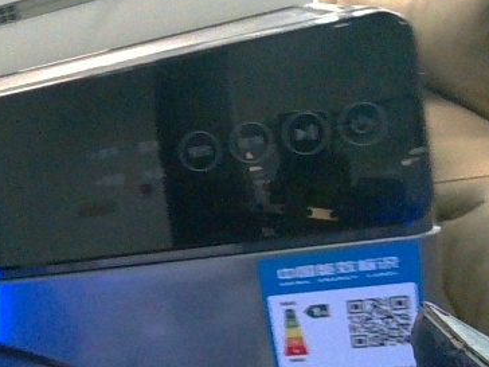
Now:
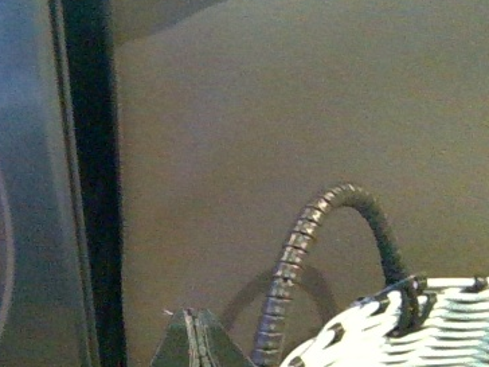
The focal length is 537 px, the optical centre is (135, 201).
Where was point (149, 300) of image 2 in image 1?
out of view
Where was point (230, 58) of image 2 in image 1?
out of view
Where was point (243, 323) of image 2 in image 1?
out of view
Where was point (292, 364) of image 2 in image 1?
out of view
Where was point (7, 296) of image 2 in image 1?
out of view
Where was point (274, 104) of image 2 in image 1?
out of view
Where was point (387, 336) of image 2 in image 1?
out of view
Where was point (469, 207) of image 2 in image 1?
out of view
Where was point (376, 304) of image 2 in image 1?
out of view
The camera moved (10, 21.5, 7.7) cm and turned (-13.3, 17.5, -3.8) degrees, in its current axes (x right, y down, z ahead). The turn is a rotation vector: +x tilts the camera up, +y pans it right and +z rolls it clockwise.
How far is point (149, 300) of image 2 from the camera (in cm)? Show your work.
Same point in image 1: out of view, so can't triangulate
Estimated depth ≈ 39.2 cm
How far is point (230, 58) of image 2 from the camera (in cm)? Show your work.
Same point in image 1: out of view, so can't triangulate
Estimated depth ≈ 29.8 cm
